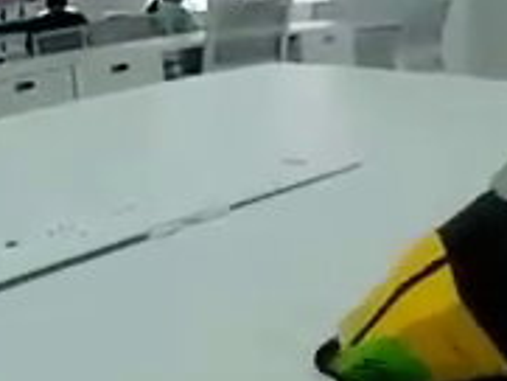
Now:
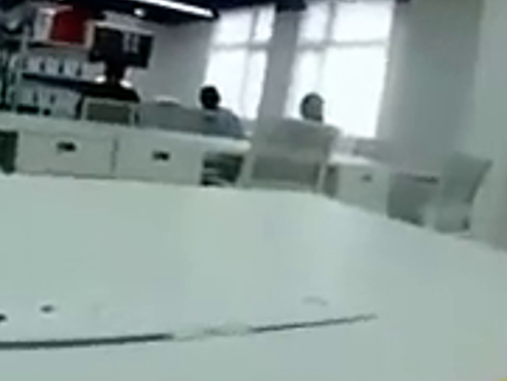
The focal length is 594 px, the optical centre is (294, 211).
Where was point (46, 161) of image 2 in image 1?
[7, 105]
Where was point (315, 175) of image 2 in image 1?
[277, 46]
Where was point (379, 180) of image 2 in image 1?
[342, 38]
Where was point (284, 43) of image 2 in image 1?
out of view
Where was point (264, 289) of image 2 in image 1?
[238, 164]
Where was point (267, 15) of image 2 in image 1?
out of view
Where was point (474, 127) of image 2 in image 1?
out of view
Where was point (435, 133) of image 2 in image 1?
out of view
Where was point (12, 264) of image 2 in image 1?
out of view
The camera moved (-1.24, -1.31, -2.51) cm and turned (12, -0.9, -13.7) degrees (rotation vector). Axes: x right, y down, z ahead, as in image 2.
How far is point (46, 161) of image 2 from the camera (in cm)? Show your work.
In image 1: (7, 105)
Lens distortion: too large to triangulate
Depth by eye ≈ 210.0 cm
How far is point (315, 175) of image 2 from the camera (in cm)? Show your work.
In image 1: (277, 46)
Lens distortion: too large to triangulate
Depth by eye ≈ 277.0 cm
